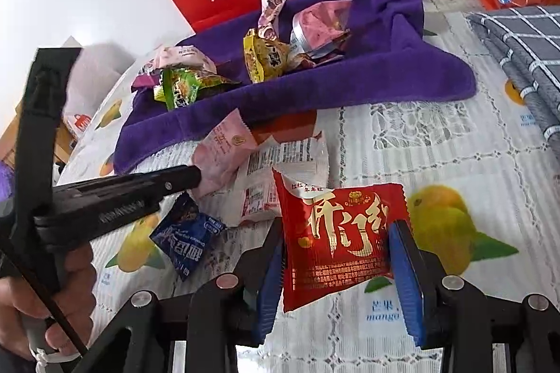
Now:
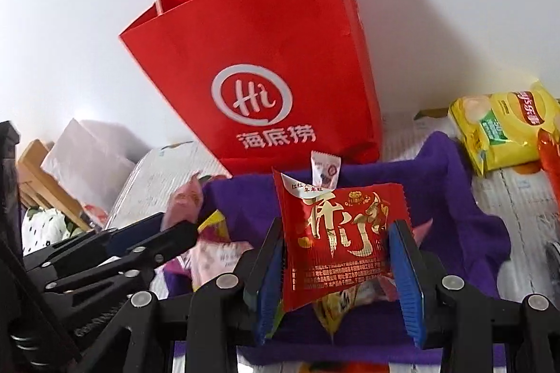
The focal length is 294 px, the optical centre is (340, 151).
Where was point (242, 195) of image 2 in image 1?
[207, 41]
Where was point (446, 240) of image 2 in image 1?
[374, 28]
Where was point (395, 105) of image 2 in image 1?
out of view
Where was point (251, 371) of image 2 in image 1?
[190, 152]
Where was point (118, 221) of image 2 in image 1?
[103, 110]
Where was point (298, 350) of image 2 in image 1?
[228, 96]
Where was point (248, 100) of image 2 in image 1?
out of view
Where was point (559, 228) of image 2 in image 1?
hidden
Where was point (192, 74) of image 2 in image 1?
out of view
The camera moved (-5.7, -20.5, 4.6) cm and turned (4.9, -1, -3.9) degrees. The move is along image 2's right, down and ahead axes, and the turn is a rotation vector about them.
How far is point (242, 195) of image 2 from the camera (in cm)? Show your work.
In image 1: (207, 41)
Lens distortion: too large to triangulate
Depth: about 36.5 cm
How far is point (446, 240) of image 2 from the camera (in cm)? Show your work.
In image 1: (374, 28)
Lens distortion: too large to triangulate
Depth: about 28.1 cm
